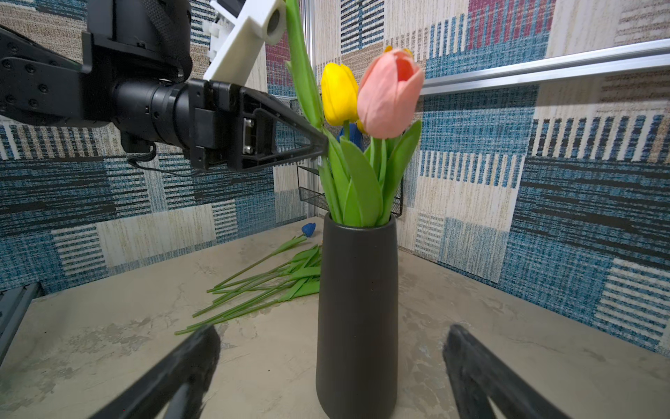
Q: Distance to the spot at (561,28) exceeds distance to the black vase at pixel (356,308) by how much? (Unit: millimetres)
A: by 160 mm
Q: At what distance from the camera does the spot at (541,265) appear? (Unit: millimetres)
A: The spot at (541,265) sits about 454 mm away.
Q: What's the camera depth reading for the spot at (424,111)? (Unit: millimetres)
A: About 573 mm.
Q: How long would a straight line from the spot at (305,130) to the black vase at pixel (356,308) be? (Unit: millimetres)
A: Just about 157 mm.
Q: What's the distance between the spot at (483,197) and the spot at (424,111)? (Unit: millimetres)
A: I get 231 mm.
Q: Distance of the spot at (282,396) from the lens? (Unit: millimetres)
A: 289 mm from the camera.
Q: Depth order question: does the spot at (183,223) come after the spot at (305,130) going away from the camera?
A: Yes.
